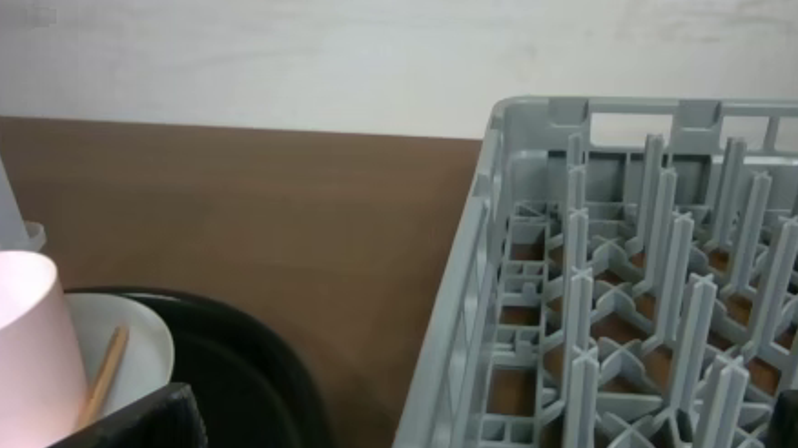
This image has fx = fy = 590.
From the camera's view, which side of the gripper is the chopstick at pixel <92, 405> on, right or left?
Left

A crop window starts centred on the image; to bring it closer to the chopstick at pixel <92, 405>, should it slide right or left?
Left

